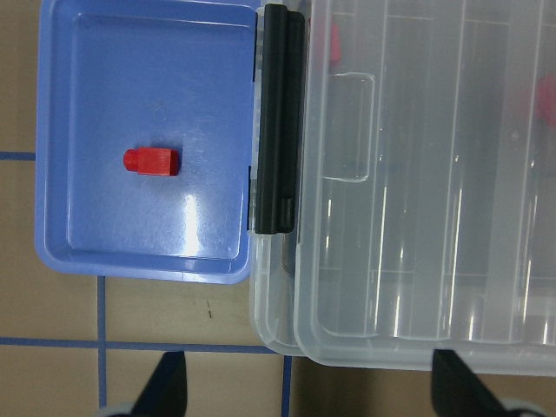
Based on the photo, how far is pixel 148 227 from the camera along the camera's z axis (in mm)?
499

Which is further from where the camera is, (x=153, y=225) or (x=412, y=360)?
(x=153, y=225)

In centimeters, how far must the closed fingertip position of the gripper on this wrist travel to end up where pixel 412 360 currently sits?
20.5

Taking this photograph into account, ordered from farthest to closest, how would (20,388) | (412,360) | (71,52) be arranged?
(20,388) → (71,52) → (412,360)

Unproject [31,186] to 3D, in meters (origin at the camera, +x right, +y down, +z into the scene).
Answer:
(-0.308, -0.027, 0.493)

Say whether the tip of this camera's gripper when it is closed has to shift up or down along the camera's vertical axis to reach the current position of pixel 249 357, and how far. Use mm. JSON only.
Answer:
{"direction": "down", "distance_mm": 133}

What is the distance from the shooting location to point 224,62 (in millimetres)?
480

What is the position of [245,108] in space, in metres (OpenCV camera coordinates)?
(-0.044, -0.121, 0.485)

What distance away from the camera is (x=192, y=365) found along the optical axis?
51.7cm

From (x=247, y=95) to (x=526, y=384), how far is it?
51.6cm

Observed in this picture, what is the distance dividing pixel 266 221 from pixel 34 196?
1.123 feet

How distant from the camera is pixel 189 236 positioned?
0.500 metres

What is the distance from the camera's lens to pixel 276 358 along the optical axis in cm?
51.5

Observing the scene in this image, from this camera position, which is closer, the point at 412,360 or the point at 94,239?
the point at 412,360

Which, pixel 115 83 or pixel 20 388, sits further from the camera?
pixel 20 388

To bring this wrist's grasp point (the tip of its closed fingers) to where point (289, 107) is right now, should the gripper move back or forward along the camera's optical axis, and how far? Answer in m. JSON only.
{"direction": "forward", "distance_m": 0.160}

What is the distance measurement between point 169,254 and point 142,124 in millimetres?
163

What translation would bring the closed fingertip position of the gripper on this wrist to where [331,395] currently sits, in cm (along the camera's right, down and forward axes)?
(5.3, 18.5, 36.0)

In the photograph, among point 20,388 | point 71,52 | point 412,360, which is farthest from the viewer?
point 20,388

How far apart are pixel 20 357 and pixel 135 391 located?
0.155m

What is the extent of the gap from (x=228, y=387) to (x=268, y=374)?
0.054 metres

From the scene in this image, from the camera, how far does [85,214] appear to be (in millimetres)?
496

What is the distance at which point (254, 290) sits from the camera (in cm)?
33.2

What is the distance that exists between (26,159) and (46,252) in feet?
0.388

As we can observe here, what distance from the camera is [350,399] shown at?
0.521 metres

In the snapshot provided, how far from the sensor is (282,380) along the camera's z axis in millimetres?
518

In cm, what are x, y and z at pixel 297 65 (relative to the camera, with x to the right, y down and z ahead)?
(1.3, -11.3, 31.9)
